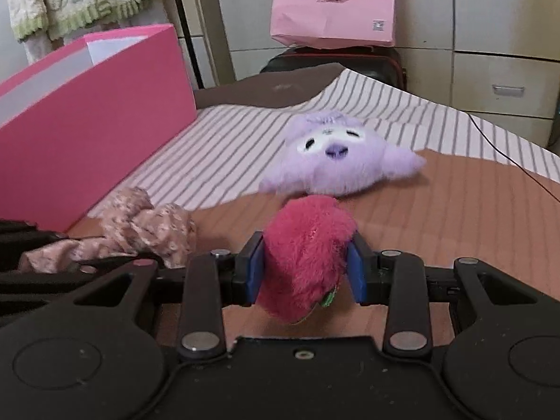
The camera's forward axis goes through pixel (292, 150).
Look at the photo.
Express the location of the purple plush toy relative to the camera as a 3D vector in m, with the axes being x forward, y right, z down.
(0.234, 0.017, -0.003)
